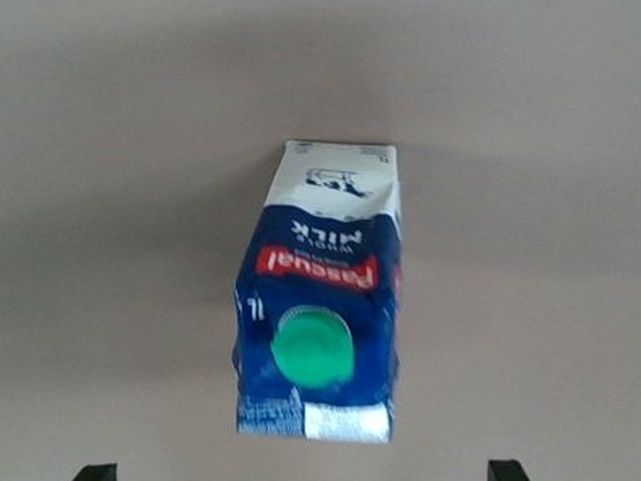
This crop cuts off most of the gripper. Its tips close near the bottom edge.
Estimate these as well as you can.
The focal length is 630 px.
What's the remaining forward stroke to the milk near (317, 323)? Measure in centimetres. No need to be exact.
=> About 10 centimetres along the axis.
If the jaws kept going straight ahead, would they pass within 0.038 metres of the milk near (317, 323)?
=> Yes.
